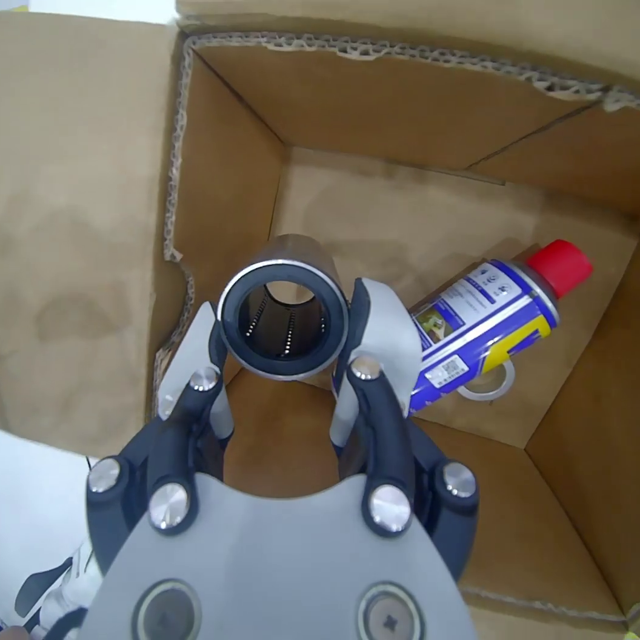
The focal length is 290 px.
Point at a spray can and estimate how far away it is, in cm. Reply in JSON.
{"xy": [483, 326], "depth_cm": 18.4}
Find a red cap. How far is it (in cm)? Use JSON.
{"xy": [559, 268], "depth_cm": 17.8}
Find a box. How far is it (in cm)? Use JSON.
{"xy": [399, 108], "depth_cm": 12.9}
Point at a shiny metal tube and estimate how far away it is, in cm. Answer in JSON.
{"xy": [283, 314], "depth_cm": 15.2}
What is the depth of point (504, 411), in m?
0.26
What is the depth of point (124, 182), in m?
0.12
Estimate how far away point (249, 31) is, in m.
0.10
